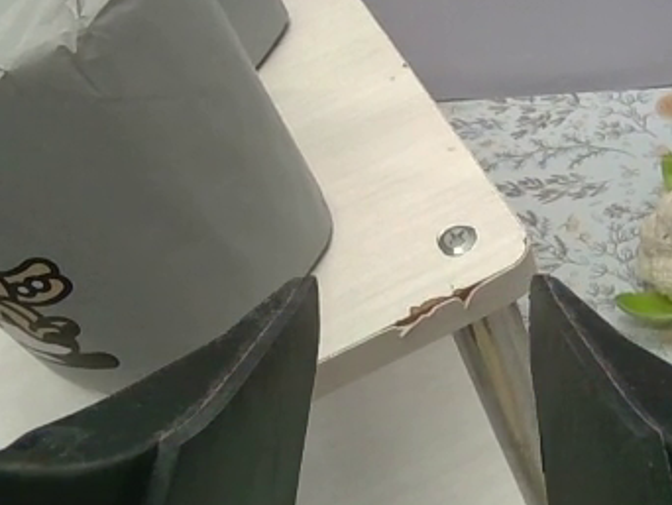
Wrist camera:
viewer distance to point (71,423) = 8.5 centimetres
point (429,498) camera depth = 48.8 centimetres
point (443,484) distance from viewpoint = 49.0 centimetres
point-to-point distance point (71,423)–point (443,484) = 43.5 centimetres
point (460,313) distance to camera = 22.6 centimetres
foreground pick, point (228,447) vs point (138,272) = point (228,447)
